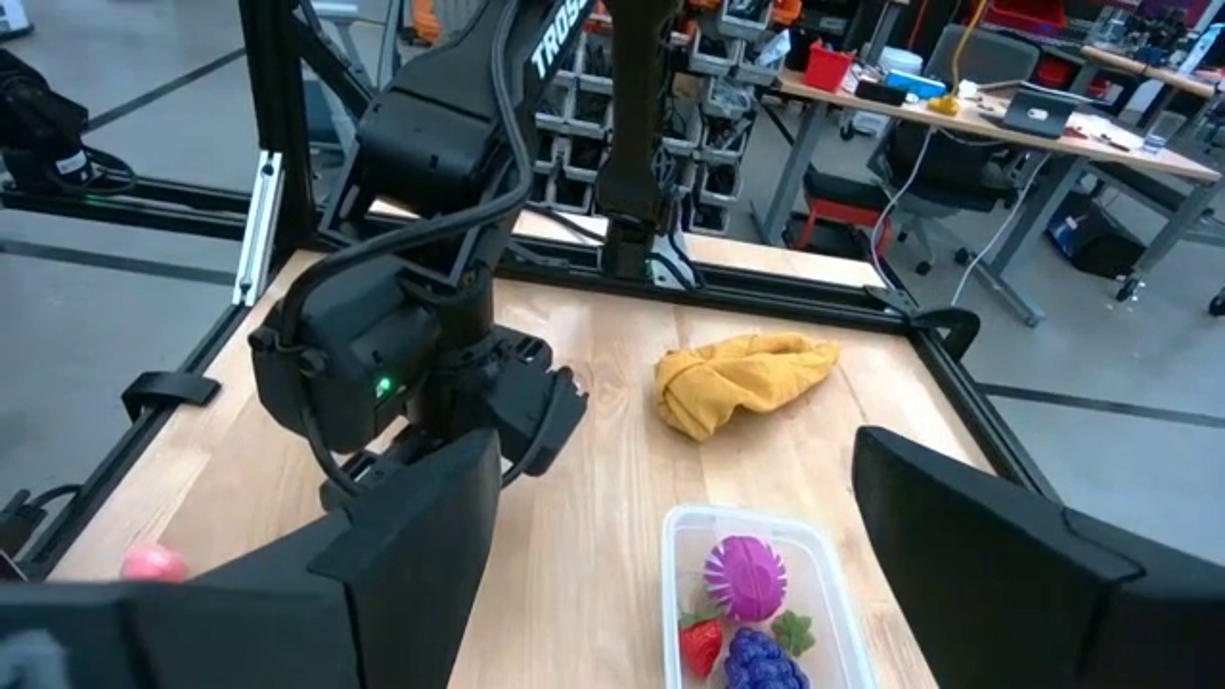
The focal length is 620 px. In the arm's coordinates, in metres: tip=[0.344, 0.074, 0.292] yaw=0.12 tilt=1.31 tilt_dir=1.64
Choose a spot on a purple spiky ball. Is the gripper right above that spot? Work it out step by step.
Purple spiky ball: at (745, 571)
Spot straight below the gripper: below the picture
Error right in the picture ≈ 0.118 m
Error up in the picture ≈ 0.163 m
Picture right, in the arm's axes = (cos(yaw), sin(yaw)) = (cos(0.12), sin(0.12)) = (0.993, 0.120)
Picture up, in the arm's axes = (-sin(yaw), cos(yaw)) = (-0.120, 0.993)
Move = error right × picture right + error up × picture up = 0.118 × (0.993, 0.120) + 0.163 × (-0.120, 0.993) = (0.098, 0.176) m
Target = tip + move = (0.344, 0.074) + (0.098, 0.176) = (0.442, 0.250) m
Distance to move = √(0.098² + 0.176²) = 0.201 m
Lined up (within 0.02 m)? 0.201 ≥ 0.02, so no
